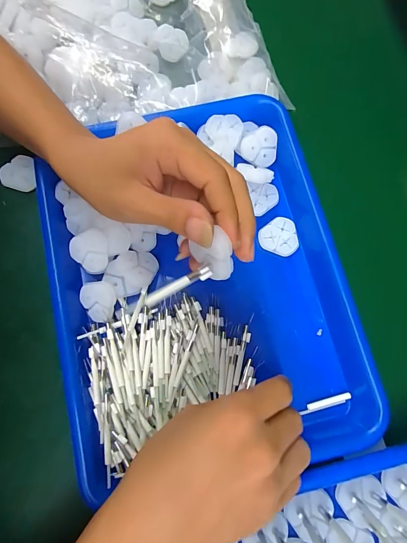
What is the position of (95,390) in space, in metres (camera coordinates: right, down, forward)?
(-0.086, 0.095, 0.248)

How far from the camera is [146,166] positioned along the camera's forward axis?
0.187 metres

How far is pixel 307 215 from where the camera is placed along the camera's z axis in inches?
12.45

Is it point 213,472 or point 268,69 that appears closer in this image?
point 213,472

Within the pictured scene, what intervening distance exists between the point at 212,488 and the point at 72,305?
188 mm

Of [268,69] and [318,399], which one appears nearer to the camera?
[318,399]

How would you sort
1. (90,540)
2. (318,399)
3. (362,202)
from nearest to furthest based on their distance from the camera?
(90,540) → (318,399) → (362,202)

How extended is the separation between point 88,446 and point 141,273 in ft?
0.472

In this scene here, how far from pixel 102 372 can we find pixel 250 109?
28.5cm

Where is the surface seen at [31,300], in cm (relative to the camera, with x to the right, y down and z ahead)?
(-16.0, 2.7, 28.9)

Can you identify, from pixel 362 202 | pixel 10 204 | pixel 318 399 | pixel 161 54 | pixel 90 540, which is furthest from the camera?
pixel 362 202

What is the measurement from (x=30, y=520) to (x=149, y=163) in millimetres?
275

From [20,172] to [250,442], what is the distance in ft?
1.025

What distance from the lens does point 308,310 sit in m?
0.292

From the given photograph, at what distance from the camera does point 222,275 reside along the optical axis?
7.85 inches

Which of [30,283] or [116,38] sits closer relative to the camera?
[30,283]

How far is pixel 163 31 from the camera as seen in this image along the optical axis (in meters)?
0.343

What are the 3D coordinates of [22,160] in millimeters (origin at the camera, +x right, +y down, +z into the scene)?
(-179, -110, 308)

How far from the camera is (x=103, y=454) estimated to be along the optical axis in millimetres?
242

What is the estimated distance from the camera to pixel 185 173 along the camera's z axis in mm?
184

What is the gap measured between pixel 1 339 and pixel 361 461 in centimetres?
32.1

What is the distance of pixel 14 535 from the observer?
23.4 centimetres

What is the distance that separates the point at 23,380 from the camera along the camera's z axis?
0.272 m
